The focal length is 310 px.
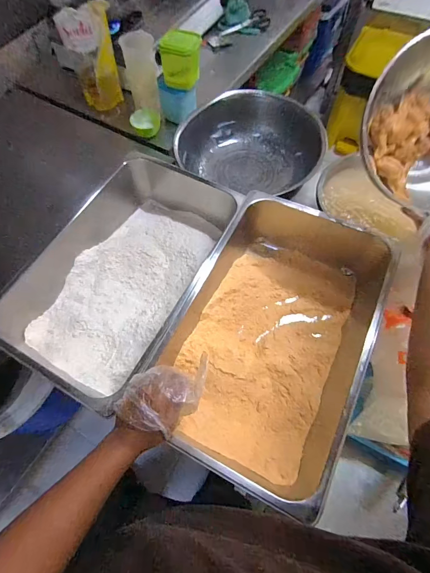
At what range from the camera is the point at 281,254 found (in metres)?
0.780

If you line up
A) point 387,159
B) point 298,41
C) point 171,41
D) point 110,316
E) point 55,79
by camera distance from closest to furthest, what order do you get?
1. point 387,159
2. point 110,316
3. point 171,41
4. point 55,79
5. point 298,41

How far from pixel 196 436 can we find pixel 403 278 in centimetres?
47.9

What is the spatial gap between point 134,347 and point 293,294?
1.241 feet

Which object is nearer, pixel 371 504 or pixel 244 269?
pixel 371 504

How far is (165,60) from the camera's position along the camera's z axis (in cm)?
82.3

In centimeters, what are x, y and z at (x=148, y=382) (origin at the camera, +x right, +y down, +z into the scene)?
(-10.0, 14.5, 46.3)

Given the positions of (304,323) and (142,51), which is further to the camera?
(142,51)

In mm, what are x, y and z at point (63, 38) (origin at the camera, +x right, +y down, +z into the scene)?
(-416, -680, 842)

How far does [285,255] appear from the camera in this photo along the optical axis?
2.551 feet

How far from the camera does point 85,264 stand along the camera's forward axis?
2.383 feet

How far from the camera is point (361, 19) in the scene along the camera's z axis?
185.0 cm

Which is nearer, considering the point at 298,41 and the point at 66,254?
the point at 66,254

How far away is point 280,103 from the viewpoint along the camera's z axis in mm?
878

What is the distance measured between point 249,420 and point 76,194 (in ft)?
2.477

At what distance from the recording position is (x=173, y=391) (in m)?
0.454

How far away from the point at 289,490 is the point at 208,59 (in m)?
1.384

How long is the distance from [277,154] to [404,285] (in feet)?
1.714

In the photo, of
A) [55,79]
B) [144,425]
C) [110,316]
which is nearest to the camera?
[144,425]

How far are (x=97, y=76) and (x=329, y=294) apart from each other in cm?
91.1

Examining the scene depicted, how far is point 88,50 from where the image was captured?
2.863ft

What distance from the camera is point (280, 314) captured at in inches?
28.64

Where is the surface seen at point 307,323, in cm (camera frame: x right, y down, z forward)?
(20.6, 8.4, 71.4)
